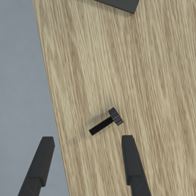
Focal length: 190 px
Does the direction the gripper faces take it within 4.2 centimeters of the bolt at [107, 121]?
No.

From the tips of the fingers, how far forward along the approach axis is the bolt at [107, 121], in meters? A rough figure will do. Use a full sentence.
The remaining forward travel before the fingers are even with the bolt at [107, 121] is 0.09 meters.

